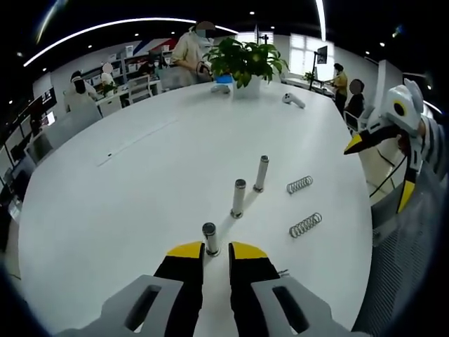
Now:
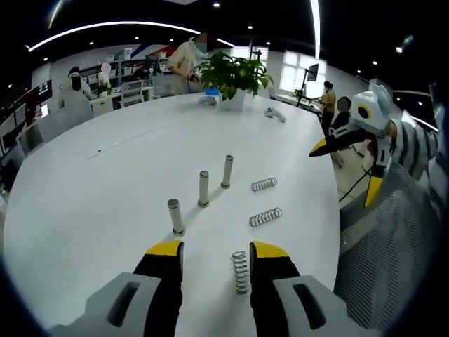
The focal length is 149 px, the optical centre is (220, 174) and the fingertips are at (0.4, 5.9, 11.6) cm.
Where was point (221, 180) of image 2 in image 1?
[253, 183]
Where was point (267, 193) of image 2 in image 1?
[303, 194]
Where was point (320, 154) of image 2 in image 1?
[356, 150]
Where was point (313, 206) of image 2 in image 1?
[348, 207]
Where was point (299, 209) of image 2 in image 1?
[336, 212]
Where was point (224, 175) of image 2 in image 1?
[258, 177]
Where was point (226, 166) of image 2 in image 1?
[260, 169]
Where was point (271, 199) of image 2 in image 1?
[308, 202]
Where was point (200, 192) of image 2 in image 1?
[235, 202]
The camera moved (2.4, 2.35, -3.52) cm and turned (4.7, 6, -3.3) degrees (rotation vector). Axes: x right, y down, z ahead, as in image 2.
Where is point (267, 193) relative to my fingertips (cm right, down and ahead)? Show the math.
Match in image 1: (303, 194)
Lens distortion: too large to triangulate
Estimated depth ≈ 25.5 cm
Right of the camera ≈ 8.4 cm
Down from the camera ≈ 3.3 cm
Offset = (right, down, depth) − fingertips = (8.4, 3.3, 25.5) − (0.4, 5.9, 11.6) = (8.0, -2.6, 13.9) cm
Between the fingers? no
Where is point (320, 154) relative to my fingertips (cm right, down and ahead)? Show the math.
Match in image 1: (356, 150)
Lens distortion: too large to triangulate
Estimated depth ≈ 24.8 cm
Right of the camera ≈ 20.2 cm
Down from the camera ≈ -4.2 cm
Offset = (right, down, depth) − fingertips = (20.2, -4.2, 24.8) − (0.4, 5.9, 11.6) = (19.8, -10.1, 13.2) cm
Between the fingers? no
